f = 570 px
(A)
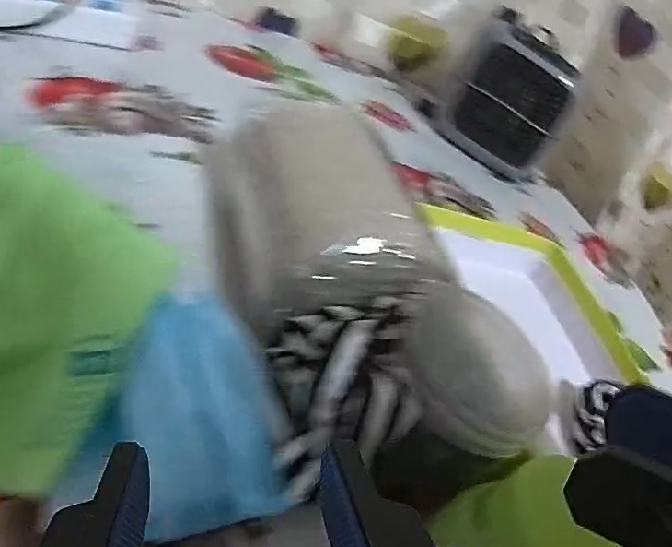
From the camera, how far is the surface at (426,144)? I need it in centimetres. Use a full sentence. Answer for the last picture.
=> In camera coordinates, the surface at (426,144) has a depth of 51.0 centimetres.
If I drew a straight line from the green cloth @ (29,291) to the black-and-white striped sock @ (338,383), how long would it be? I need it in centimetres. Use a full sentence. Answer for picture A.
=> The segment joining the green cloth @ (29,291) and the black-and-white striped sock @ (338,383) has a length of 10.1 centimetres.
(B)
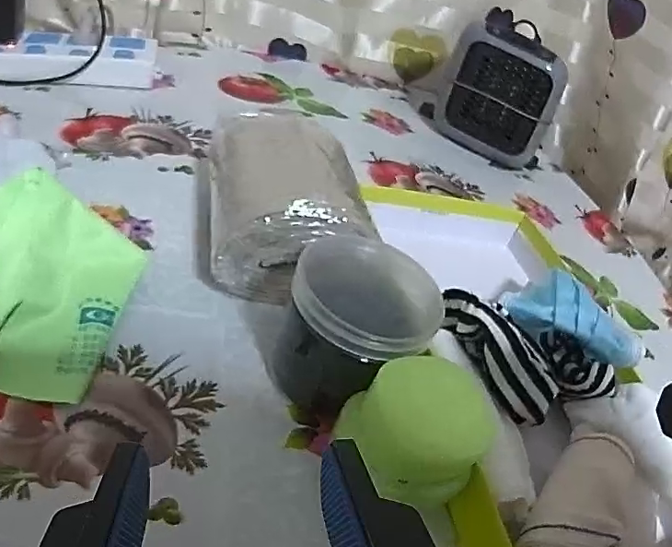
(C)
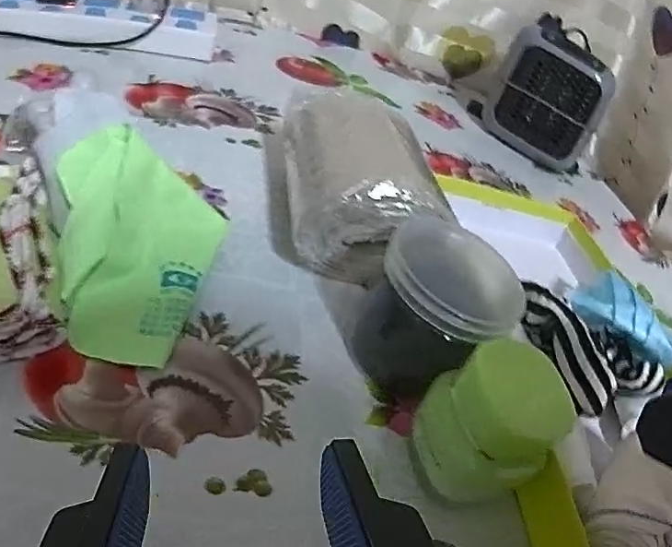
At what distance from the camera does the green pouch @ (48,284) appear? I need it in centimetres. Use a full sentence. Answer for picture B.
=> The camera sees the green pouch @ (48,284) at a depth of 24.5 centimetres.
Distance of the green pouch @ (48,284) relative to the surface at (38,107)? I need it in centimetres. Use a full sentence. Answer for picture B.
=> The distance from the surface at (38,107) to the green pouch @ (48,284) is 23.8 centimetres.
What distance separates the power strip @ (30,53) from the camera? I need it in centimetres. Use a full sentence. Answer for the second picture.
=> The range from the camera to the power strip @ (30,53) is 42.7 centimetres.
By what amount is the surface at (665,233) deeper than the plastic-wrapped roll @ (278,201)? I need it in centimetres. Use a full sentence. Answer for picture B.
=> The difference in camera distance, the surface at (665,233) minus the plastic-wrapped roll @ (278,201), is 51.0 centimetres.
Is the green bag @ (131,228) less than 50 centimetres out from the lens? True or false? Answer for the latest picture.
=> True
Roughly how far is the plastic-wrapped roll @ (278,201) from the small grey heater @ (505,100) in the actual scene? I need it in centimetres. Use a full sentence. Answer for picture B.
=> The vector from the plastic-wrapped roll @ (278,201) to the small grey heater @ (505,100) has a length of 36.3 centimetres.
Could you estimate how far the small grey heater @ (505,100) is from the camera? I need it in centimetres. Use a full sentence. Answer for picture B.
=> Measured from the camera, the small grey heater @ (505,100) is 54.5 centimetres away.
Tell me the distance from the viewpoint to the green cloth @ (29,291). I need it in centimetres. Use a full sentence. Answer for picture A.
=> The green cloth @ (29,291) lies at roughly 16.0 centimetres from the camera.
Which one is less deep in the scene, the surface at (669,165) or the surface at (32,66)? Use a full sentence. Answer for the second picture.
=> Of the surface at (669,165) and the surface at (32,66), the camera is closer to the surface at (32,66).
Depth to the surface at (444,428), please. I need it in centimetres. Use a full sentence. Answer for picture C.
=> The camera sees the surface at (444,428) at a depth of 21.7 centimetres.
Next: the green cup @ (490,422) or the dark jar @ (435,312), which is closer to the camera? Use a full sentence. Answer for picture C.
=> Of the green cup @ (490,422) and the dark jar @ (435,312), nearest the camera position is the green cup.
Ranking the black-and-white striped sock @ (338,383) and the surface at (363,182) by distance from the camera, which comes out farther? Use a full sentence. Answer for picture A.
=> Between the black-and-white striped sock @ (338,383) and the surface at (363,182), the more distant from the lens is the surface at (363,182).
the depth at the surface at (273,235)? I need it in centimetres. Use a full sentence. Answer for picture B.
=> The depth at the surface at (273,235) is 27.3 centimetres.
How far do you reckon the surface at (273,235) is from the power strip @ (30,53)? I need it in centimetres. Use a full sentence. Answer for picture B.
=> The straight-line distance between the surface at (273,235) and the power strip @ (30,53) is 33.5 centimetres.
